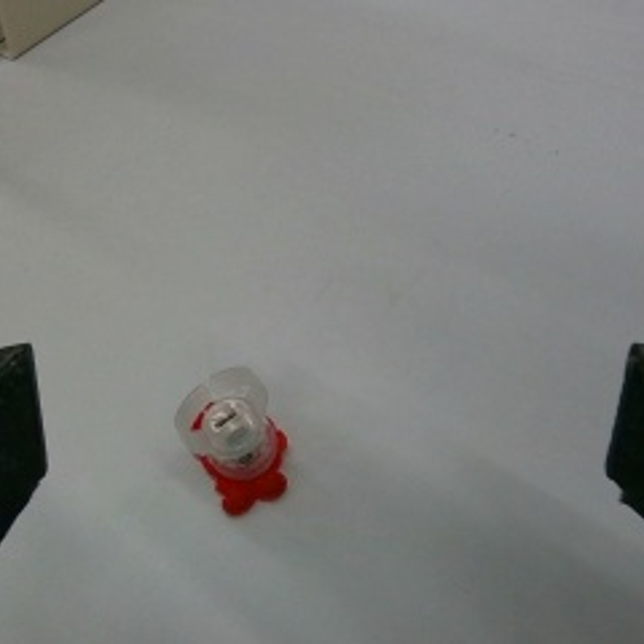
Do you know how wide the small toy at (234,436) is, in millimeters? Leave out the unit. 19
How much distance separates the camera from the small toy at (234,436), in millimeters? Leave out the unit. 127
